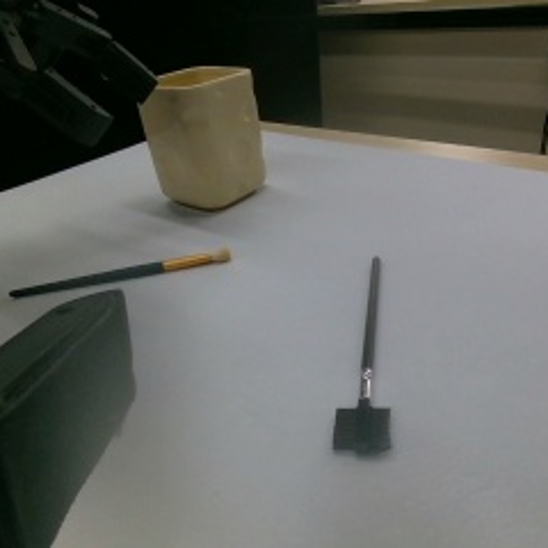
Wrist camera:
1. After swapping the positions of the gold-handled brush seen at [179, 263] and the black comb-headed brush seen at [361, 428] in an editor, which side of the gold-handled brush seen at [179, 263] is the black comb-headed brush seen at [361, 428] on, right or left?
left
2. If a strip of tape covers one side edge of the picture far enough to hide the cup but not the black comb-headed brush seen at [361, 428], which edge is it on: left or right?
left
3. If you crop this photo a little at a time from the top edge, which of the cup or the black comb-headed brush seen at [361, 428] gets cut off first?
the cup
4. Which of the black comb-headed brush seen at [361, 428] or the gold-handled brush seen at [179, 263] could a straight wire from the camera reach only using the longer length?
the gold-handled brush
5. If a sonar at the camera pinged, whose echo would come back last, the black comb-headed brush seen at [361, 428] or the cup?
the cup
